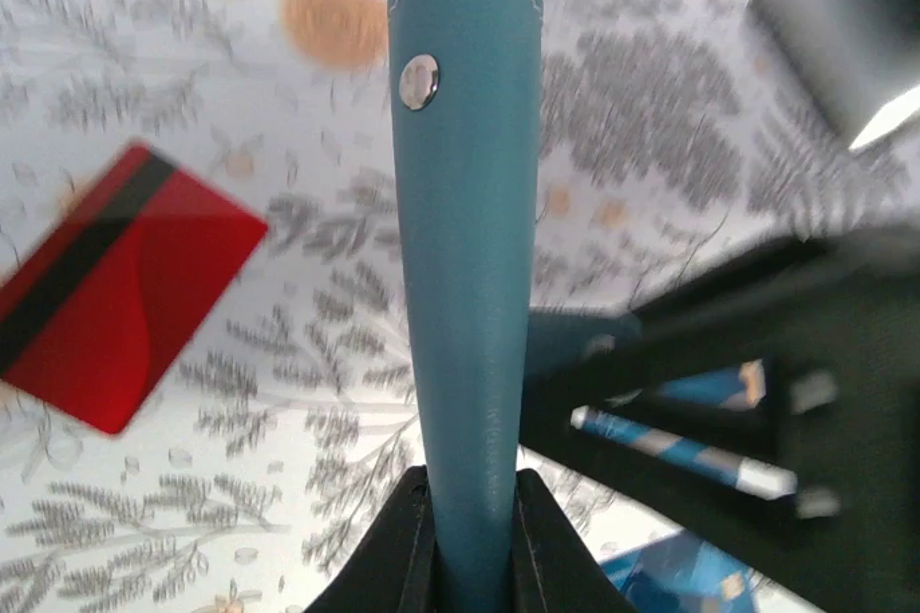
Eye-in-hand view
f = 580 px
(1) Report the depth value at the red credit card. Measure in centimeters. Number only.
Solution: 17.8
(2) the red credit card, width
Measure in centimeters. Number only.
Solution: 5.3
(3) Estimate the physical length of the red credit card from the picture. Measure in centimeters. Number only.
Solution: 8.4
